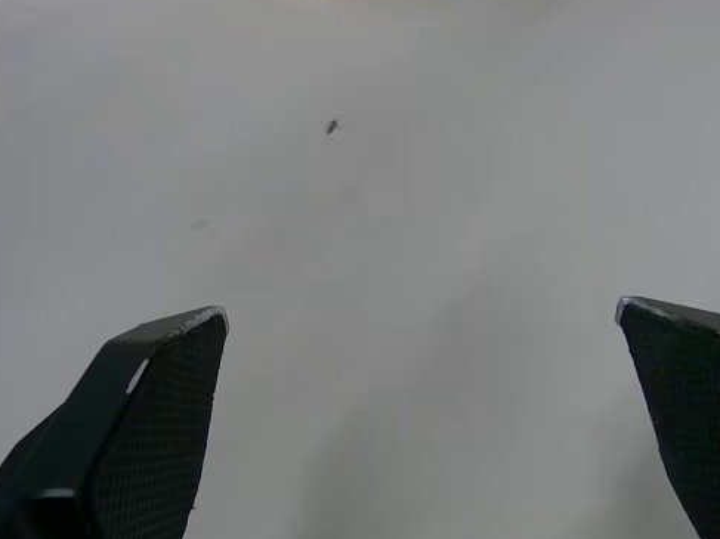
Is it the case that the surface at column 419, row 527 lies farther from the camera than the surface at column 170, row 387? yes
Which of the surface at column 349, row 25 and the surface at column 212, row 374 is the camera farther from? the surface at column 349, row 25
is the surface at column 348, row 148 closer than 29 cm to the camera yes
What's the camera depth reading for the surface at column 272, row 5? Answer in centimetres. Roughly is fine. 27 cm
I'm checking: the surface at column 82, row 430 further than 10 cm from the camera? no
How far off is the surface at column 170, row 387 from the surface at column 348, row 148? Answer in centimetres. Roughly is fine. 15 cm
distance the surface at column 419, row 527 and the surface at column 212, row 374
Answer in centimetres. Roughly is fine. 7 cm
